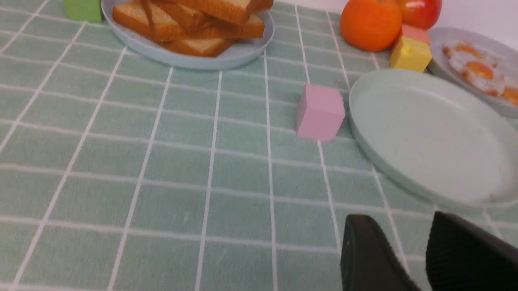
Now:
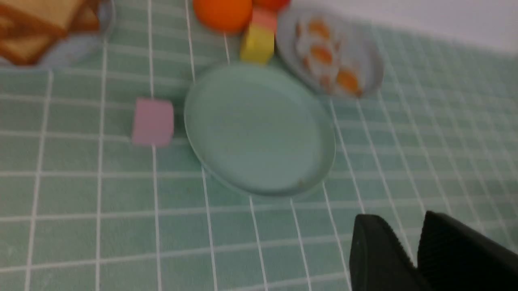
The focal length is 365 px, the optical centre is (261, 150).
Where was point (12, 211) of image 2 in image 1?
[188, 181]
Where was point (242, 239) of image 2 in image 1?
hidden
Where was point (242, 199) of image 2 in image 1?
[424, 204]
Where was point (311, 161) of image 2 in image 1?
[497, 175]
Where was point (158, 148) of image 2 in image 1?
[323, 143]
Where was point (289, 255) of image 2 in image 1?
hidden
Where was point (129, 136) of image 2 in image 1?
[295, 129]
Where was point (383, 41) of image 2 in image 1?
out of view
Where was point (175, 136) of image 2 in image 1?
[340, 132]
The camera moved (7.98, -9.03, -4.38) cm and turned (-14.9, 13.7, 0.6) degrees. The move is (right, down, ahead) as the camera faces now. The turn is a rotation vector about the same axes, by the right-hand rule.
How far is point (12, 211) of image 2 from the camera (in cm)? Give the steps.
Same point in image 1: (188, 181)
Lens distortion: small
Corrected for the turn = (188, 181) rotated by (14.9, -13.7, -0.6) degrees = (89, 85)
Parallax in y = 85 - 211 = -126 px
Pixels from centre = 85 - 150 = -65 px
Depth = (focal length * move down - pixels from centre * move ahead) / parallax = (365 * (-9.03) - (-65) * (-4.38)) / (-126) = (-3295.95 - 284.7) / (-126) = -3580.65 / (-126) = 28.4 cm
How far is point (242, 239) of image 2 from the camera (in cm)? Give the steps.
Same point in image 1: hidden, so can't triangulate
Estimated depth ~ 35.6 cm
